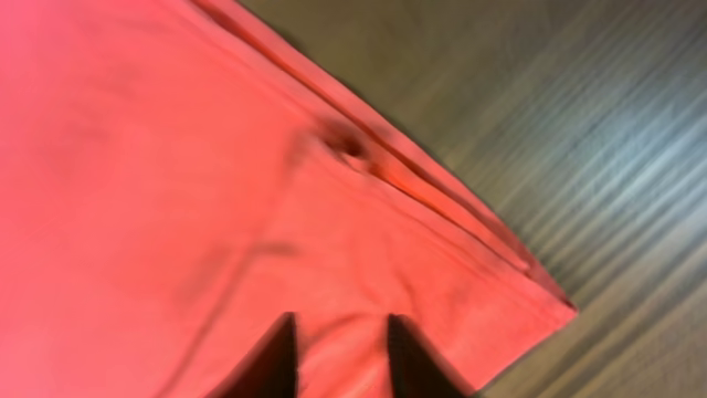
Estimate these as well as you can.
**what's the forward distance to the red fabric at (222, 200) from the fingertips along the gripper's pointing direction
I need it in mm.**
100

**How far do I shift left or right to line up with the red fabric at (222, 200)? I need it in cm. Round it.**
7 to the left

